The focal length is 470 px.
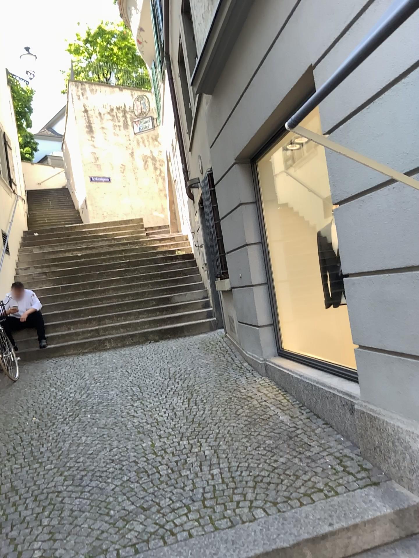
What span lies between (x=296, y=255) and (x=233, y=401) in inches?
62.2

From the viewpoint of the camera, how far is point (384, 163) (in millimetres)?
2105

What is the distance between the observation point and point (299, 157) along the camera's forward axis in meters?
4.55

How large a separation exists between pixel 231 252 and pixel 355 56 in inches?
148

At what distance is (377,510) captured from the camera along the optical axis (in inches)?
84.2

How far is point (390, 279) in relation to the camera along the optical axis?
7.25 ft

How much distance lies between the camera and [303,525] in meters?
2.09

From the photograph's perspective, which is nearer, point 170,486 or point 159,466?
point 170,486

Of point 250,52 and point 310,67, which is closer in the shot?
point 310,67

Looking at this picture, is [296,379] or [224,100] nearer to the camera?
[296,379]

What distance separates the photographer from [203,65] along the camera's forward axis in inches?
175

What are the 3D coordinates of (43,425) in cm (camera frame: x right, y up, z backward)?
(-142, -126, -396)

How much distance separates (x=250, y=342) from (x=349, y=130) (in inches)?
115

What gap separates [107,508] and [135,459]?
21.7 inches

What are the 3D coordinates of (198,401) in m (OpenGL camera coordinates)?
(-0.10, -1.07, -4.04)

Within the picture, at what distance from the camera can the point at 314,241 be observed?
4.65 m

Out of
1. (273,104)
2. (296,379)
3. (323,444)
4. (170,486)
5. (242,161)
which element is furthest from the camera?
(242,161)

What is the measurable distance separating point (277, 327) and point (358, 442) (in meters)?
1.85

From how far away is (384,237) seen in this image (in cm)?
221

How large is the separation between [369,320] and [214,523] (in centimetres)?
126

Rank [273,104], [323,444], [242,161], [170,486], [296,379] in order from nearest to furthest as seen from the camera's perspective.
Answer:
[170,486], [323,444], [273,104], [296,379], [242,161]

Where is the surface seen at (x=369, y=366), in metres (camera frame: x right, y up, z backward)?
(0.85, -0.48, -2.50)

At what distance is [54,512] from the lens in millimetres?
2516
